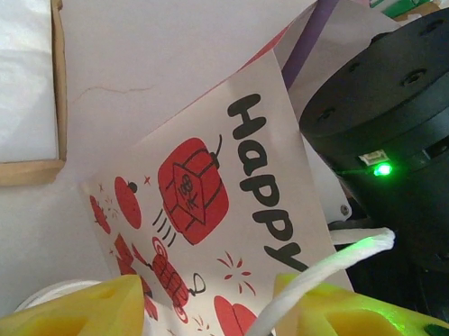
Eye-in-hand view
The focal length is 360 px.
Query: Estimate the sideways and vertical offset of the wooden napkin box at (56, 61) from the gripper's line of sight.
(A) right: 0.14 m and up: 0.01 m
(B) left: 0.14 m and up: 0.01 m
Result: (B) left: 0.14 m and up: 0.01 m
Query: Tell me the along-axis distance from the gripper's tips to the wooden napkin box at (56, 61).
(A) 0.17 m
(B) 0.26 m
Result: (B) 0.26 m
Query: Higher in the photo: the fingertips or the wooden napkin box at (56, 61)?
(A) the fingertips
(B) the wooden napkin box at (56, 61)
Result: (B) the wooden napkin box at (56, 61)
